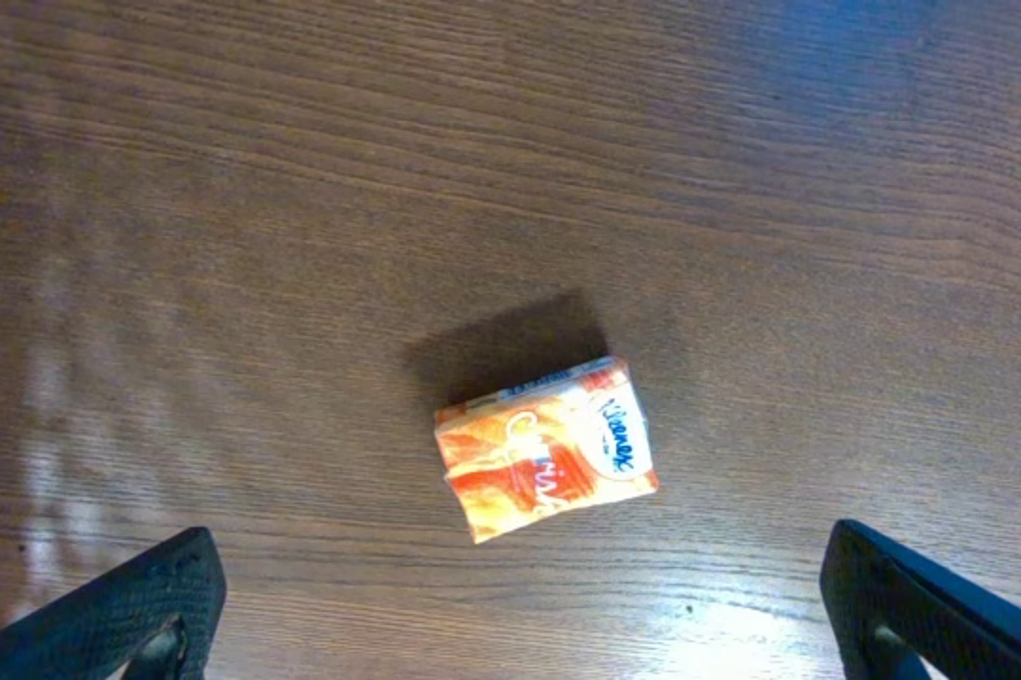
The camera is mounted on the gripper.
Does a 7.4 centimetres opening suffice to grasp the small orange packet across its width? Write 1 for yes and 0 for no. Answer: 1
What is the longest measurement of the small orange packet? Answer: Approximately 8 centimetres.
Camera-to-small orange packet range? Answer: Approximately 23 centimetres.
